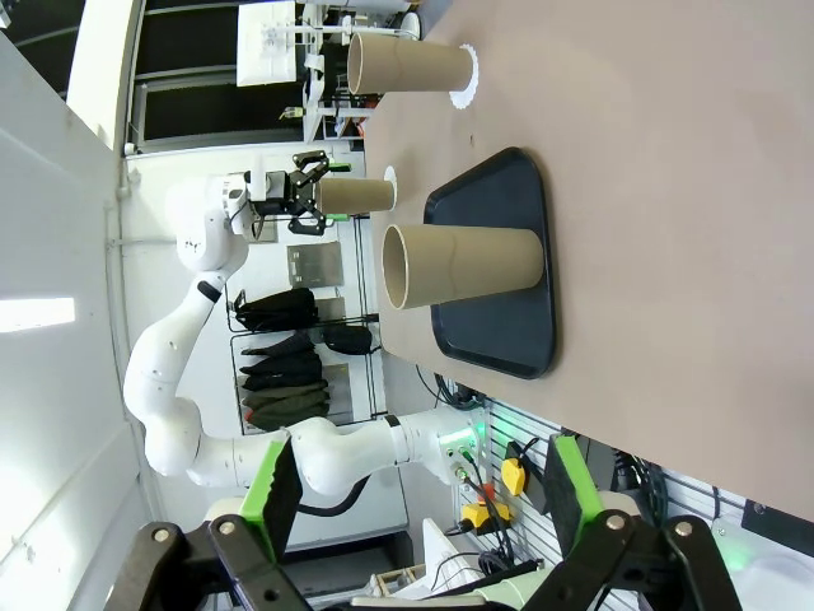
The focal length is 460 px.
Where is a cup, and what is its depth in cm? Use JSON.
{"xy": [434, 264], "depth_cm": 42.7}
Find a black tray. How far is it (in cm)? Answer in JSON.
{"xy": [504, 331], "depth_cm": 58.2}
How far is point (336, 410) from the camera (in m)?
4.309
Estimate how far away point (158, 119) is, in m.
3.612
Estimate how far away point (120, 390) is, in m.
3.296
